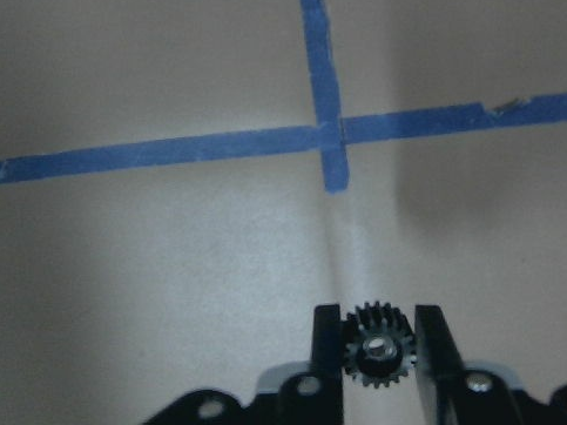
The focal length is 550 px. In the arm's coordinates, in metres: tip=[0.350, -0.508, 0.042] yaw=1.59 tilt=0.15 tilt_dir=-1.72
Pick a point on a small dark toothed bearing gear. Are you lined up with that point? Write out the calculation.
Small dark toothed bearing gear: at (377, 334)
Going straight down, the gripper lands at: (377, 339)
Gap right in the picture: about 0.000 m
Gap up in the picture: about 0.005 m
Picture right, in the arm's axes = (cos(yaw), sin(yaw)) = (cos(1.59), sin(1.59)) = (-0.019, 1.000)
Picture up, in the arm's axes = (-sin(yaw), cos(yaw)) = (-1.000, -0.019)
Move = gap right * picture right + gap up * picture up = 0.000 * (-0.019, 1.000) + 0.005 * (-1.000, -0.019) = (-0.005, 0.000) m
New position = tip + move = (0.350, -0.508) + (-0.005, 0.000) = (0.345, -0.508) m
Length of the move = sqrt((-0.005)^2 + 0.000^2) = 0.005 m
Lined up (within 0.02 m)? 0.005 < 0.02, so yes
